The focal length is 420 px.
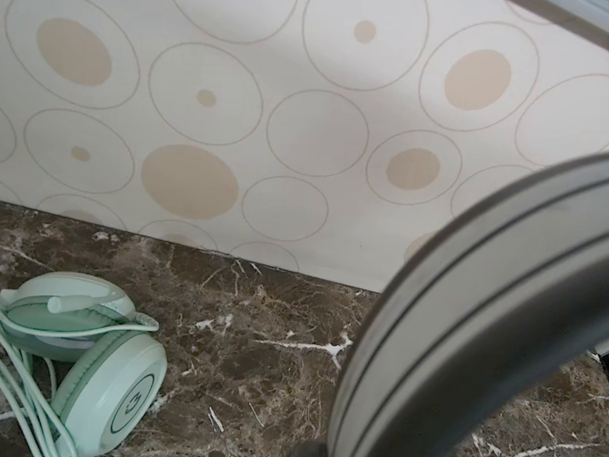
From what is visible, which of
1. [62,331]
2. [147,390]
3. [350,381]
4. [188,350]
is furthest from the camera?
[188,350]

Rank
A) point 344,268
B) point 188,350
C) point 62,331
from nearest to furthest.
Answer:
point 62,331 → point 188,350 → point 344,268

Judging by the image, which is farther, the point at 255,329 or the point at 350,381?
the point at 255,329

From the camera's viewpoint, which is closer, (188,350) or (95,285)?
(95,285)

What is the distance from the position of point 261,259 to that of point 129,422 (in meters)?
0.240

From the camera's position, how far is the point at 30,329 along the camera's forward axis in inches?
14.11

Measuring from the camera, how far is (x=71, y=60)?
1.253ft

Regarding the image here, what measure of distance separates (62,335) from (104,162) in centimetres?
18.2

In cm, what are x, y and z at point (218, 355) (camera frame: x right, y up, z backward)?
(-9.5, -13.4, -47.9)

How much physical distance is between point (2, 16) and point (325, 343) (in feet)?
1.433

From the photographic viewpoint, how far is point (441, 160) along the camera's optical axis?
0.436 m

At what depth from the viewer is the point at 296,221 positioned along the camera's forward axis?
1.703 feet

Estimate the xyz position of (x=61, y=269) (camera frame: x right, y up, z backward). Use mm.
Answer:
(-263, -42, -480)

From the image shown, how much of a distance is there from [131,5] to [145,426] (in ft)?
1.152

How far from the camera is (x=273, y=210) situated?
50.6 cm

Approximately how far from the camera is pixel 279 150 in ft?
1.448

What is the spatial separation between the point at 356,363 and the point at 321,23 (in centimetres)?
31.8

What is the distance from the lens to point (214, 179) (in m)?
0.475

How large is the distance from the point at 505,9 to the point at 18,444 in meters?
0.530

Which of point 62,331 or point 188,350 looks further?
point 188,350

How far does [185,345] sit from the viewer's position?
1.558ft

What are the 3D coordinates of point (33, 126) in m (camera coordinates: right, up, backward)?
(-0.264, 0.094, -0.435)

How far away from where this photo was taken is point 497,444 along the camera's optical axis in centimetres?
52.8
